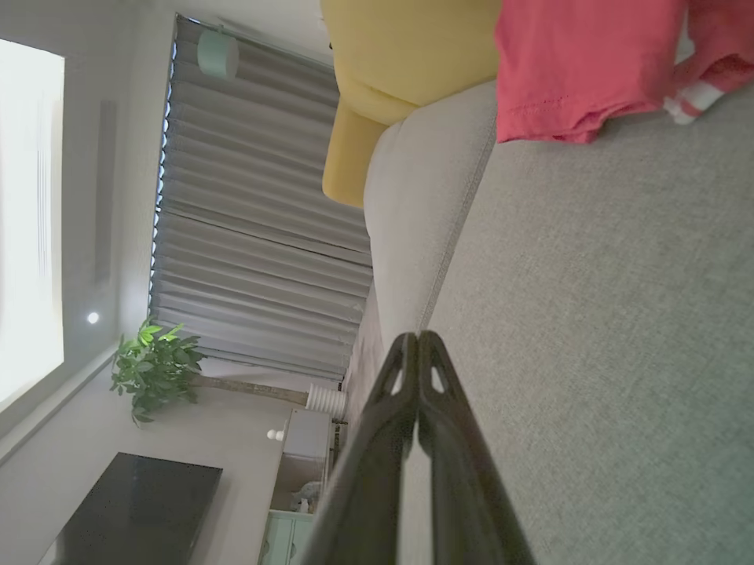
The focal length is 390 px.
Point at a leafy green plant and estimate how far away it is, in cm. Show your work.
Position in the image: (154, 369)
Edge pixels: (146, 422), (164, 328)
Span in pixels = √((164 − 146)² + (422 − 328)²) = 96 px
Physical span ≈ 77.6 cm
Depth = focal length × physical span ÷ span in pixels = 390 × 77.6 ÷ 96 = 315.2 cm
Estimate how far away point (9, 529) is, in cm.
205.0
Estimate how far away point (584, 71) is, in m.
0.178
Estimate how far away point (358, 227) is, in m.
3.699
